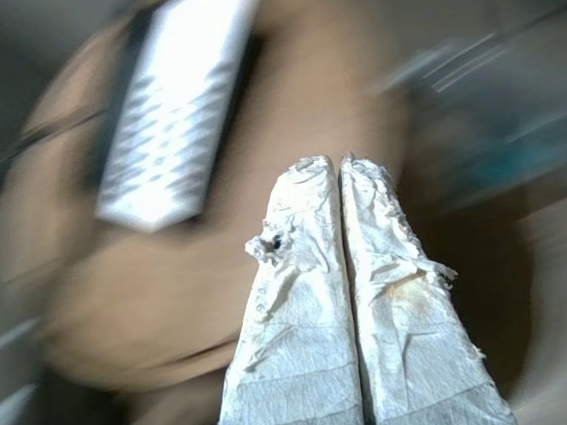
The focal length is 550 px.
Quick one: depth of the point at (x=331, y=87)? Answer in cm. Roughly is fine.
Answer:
45
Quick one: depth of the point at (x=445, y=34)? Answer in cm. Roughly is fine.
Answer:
72
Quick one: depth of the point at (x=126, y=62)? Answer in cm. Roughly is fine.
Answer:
51
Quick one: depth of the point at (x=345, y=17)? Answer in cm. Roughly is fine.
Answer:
46
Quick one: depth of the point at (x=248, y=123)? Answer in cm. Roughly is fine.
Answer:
48
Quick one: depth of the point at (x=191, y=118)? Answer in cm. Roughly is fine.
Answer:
47
